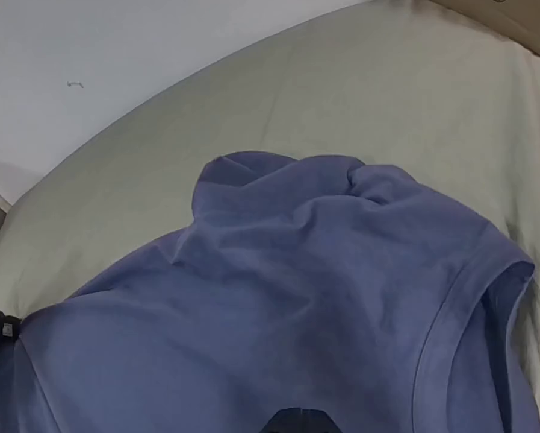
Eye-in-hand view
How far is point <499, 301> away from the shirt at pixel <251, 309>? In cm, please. Around 15.4 cm.
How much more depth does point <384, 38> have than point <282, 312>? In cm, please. Around 29.1 cm.
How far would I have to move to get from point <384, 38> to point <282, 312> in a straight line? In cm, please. Around 49.1 cm.
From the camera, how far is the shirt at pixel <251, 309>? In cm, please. Around 22.1 cm.
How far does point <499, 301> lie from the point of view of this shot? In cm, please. Around 15.3 cm.
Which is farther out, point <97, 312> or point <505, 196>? Point <97, 312>.
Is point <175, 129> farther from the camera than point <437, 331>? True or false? True.
